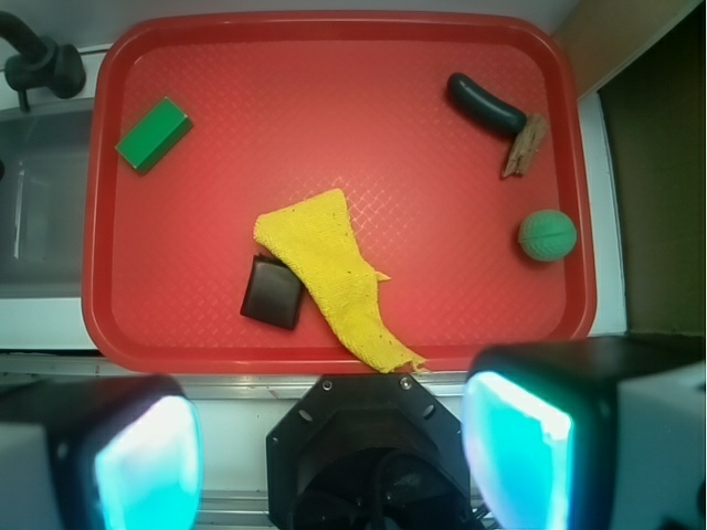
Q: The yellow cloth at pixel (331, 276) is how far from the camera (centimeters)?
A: about 28.1 centimeters
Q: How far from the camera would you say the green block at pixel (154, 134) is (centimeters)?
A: about 29.5 centimeters
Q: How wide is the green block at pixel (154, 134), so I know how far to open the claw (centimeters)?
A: about 3.4 centimeters
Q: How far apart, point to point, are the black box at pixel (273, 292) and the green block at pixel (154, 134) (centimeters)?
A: about 16.8 centimeters
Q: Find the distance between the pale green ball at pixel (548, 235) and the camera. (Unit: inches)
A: about 11.2 inches
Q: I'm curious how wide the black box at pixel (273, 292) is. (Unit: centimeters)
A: about 4.1 centimeters
